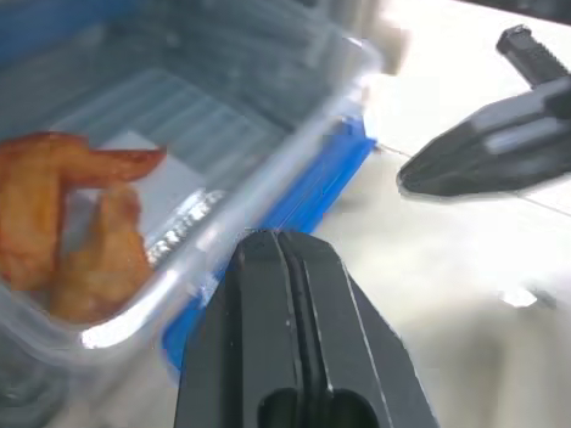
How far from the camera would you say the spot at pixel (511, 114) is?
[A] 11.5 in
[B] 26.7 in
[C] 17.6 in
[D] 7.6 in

D

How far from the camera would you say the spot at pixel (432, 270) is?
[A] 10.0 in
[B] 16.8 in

A

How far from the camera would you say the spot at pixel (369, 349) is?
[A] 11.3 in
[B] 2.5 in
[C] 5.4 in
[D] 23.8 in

B

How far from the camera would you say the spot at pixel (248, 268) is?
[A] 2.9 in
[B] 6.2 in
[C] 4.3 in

A

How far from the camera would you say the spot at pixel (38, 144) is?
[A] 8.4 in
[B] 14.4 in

A

